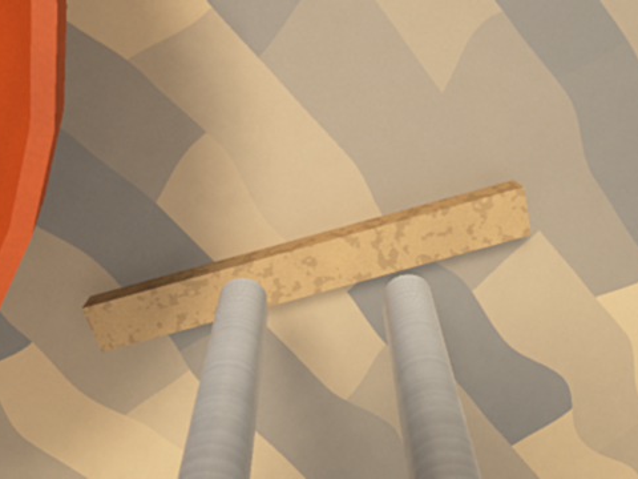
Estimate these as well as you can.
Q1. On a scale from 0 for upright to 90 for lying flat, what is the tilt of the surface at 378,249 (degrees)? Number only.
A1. 90

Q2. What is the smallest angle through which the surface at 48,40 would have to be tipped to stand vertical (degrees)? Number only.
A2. 89

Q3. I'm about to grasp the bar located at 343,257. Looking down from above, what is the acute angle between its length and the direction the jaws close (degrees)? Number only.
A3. 14

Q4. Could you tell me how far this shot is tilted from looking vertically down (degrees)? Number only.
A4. 21

